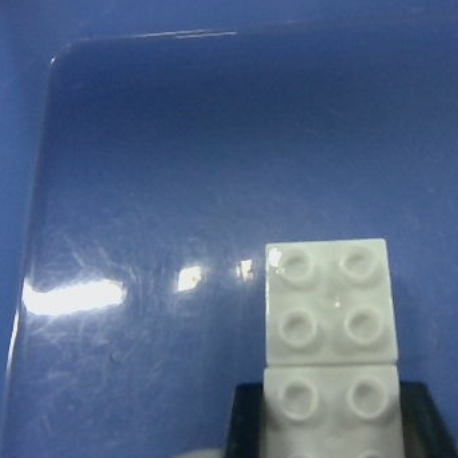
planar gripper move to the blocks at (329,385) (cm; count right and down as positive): -0.1, -1.6
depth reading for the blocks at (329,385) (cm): 14.5
